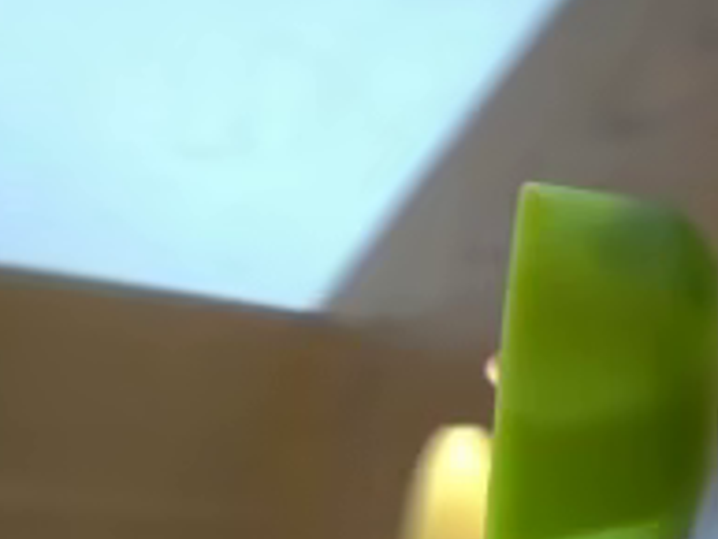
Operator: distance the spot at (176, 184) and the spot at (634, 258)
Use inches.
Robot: 35 inches
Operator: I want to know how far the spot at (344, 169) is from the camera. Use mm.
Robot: 935 millimeters
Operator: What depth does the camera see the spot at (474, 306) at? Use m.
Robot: 0.74 meters
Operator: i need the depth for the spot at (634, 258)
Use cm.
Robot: 12 centimeters
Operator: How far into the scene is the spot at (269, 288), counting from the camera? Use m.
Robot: 1.21 meters
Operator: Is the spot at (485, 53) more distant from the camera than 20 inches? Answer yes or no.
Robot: yes
